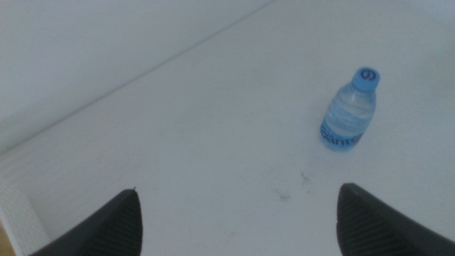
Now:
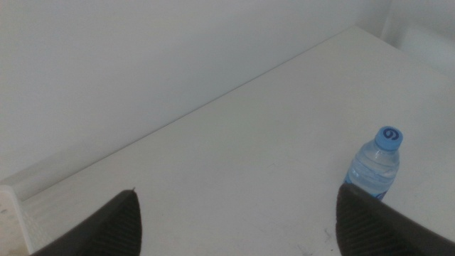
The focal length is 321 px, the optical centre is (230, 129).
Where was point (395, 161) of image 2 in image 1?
[372, 103]
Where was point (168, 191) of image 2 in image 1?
[144, 143]
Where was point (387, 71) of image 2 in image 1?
[368, 12]
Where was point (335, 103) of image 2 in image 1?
[314, 47]
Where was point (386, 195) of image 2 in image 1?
[362, 137]
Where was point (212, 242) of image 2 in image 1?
[192, 191]
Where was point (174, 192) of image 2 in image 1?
[151, 143]
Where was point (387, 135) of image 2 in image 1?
[365, 76]
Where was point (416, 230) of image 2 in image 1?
on the gripper
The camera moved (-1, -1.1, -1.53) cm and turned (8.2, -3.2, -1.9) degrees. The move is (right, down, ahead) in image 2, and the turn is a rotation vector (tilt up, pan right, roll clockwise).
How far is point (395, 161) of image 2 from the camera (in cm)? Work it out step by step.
In image 1: (372, 103)
Lens distortion: small
With the camera's turn undone = (372, 103) rotated by (-8.2, 3.2, 1.9) degrees = (394, 154)
Disparity in y = 154 - 161 = -7 px, too small to triangulate
Estimated depth ≈ 44.3 cm
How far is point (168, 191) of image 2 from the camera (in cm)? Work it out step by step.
In image 1: (144, 143)
Lens distortion: small
With the camera's turn undone = (144, 143) rotated by (-8.2, 3.2, 1.9) degrees = (161, 187)
Disparity in x = 161 - 168 = -7 px, too small to triangulate
Estimated depth ≈ 58.7 cm
